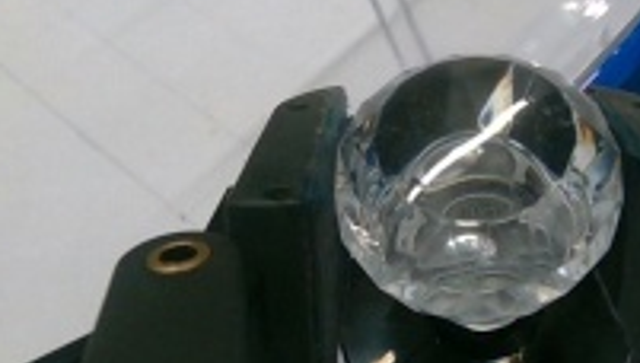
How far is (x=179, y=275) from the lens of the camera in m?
0.076

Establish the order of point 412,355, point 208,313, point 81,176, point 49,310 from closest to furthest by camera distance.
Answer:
1. point 208,313
2. point 412,355
3. point 49,310
4. point 81,176

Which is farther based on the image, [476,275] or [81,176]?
[81,176]

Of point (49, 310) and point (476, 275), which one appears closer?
point (476, 275)

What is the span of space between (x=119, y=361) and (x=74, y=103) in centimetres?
19.7

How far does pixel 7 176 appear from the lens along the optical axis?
0.235 metres

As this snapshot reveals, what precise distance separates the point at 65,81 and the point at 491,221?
0.207 meters

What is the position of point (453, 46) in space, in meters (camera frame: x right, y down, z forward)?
(0.045, -0.045, 0.228)

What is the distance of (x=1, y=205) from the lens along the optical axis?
0.751ft

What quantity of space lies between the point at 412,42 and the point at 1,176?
0.452ft

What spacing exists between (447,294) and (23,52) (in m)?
0.227

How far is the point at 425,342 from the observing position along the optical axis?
0.101m

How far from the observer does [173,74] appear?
9.67 inches

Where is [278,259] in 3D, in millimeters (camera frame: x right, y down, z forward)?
(-4, 9, 81)

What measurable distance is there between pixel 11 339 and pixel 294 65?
11.7 centimetres

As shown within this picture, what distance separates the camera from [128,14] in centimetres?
26.6

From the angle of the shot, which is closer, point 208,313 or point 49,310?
point 208,313

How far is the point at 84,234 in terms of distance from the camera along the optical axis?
21.7 centimetres

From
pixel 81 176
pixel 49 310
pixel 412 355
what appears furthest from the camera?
pixel 81 176

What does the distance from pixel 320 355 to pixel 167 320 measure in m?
0.023

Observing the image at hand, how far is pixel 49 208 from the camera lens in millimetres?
225

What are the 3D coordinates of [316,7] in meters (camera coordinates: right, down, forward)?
(0.000, -0.062, 0.251)

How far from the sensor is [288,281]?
82mm
